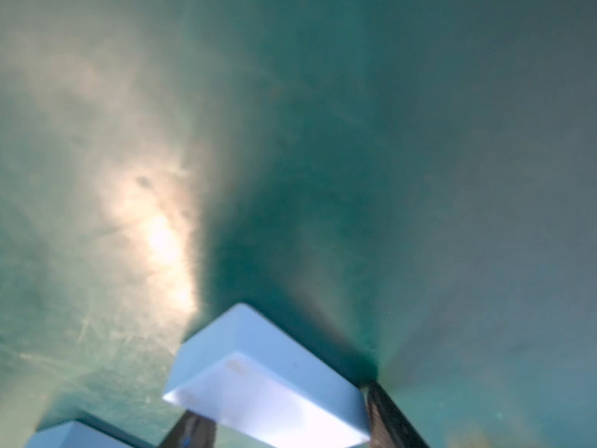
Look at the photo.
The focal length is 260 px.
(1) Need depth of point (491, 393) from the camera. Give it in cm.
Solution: 9.4
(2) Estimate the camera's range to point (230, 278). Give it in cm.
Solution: 6.0
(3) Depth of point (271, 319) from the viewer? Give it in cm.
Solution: 6.8
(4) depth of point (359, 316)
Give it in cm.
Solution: 6.9
